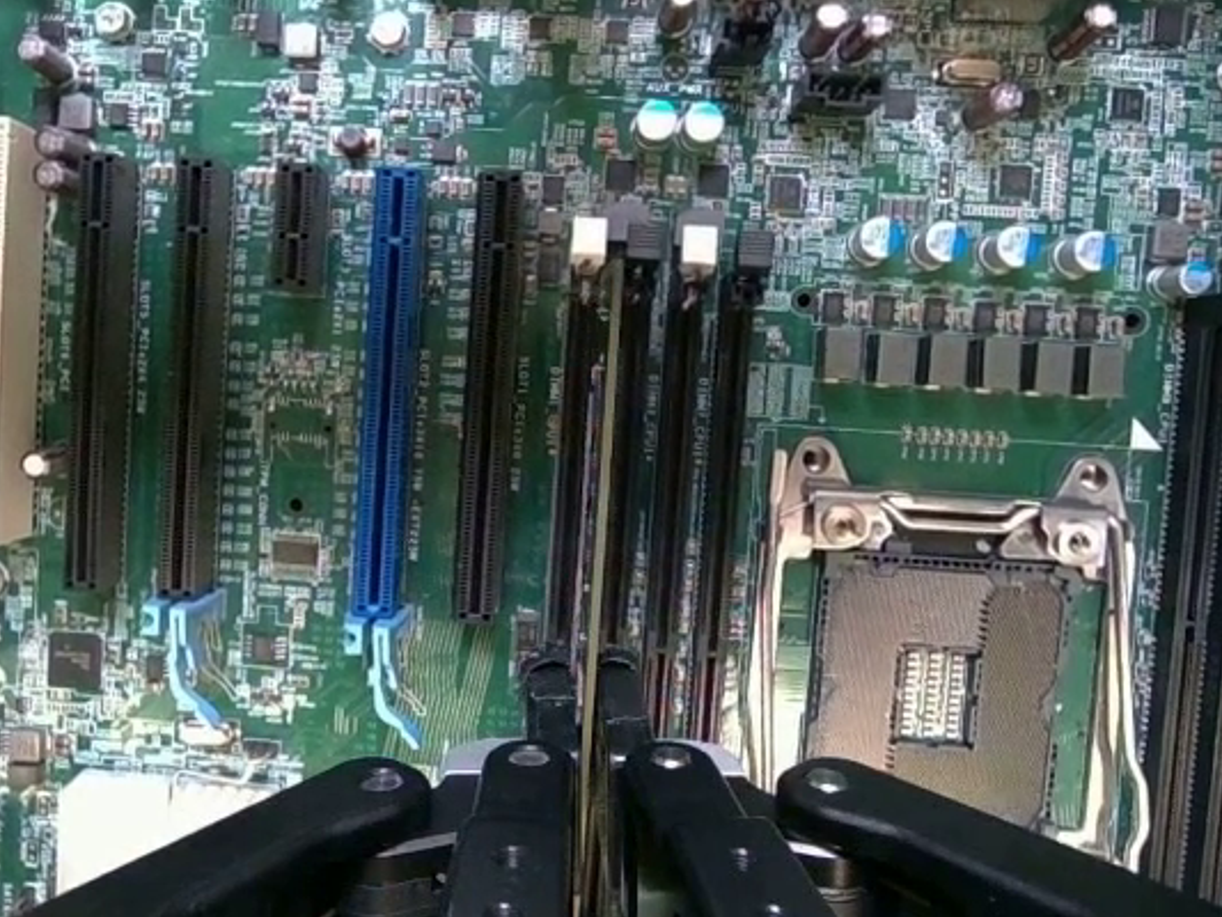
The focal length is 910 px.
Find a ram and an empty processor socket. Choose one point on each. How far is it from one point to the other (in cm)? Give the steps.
Ram: at (588, 560), depth ≈ 18.7 cm
Empty processor socket: at (945, 665), depth ≈ 18.5 cm
Difference across the image ≈ 7.7 cm
Depth difference = 18.7 − 18.5 = 0.2 cm
Total distance = √(difference across the image² + depth difference²) = √(7.7² + 0.2²) = 7.7 cm
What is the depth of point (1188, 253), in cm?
18.1
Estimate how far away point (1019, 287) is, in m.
0.183
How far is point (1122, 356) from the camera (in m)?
0.178
